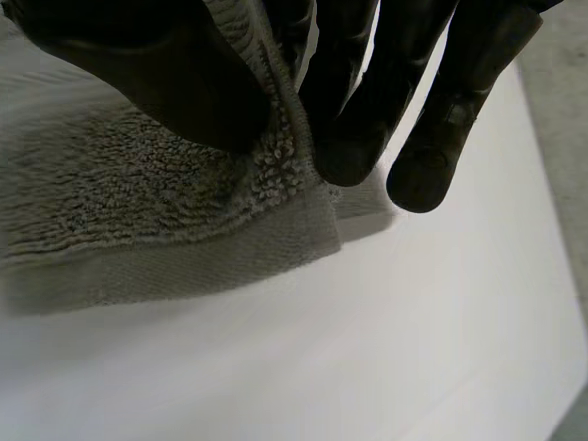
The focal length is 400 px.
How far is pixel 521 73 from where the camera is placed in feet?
1.91

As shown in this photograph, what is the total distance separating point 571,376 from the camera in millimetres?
539

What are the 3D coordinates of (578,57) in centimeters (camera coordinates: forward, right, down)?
(52.8, 38.7, -22.2)

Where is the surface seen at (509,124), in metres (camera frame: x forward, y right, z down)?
(0.547, 0.302, -0.135)

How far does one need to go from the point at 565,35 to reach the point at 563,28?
1.0 centimetres

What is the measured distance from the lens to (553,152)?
0.57 meters

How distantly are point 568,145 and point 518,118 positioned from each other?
78 mm

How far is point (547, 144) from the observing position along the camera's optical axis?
0.57 metres

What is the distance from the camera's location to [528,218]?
1.752 ft

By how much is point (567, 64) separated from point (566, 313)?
13.64 inches

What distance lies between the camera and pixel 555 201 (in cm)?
57.9

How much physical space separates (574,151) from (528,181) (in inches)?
3.06

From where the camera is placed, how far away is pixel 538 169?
1.874 ft

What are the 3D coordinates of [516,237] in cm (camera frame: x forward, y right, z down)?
(51.0, 28.9, 2.2)

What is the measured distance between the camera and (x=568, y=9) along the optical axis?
20.69 inches

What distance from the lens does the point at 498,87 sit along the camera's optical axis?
21.42 inches
